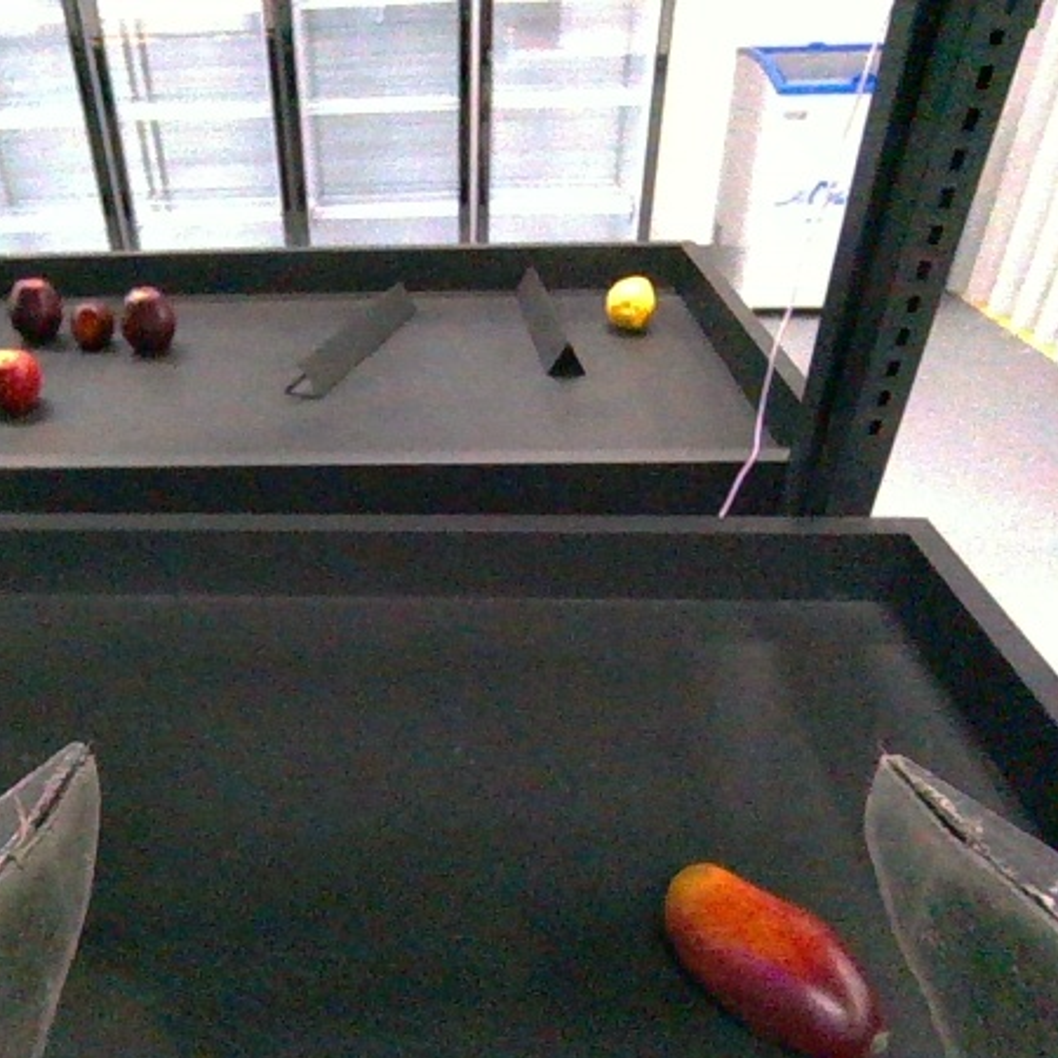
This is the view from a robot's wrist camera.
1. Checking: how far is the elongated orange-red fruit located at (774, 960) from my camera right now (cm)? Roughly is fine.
47cm, roughly.
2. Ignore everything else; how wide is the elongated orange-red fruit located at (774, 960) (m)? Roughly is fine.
About 0.07m.
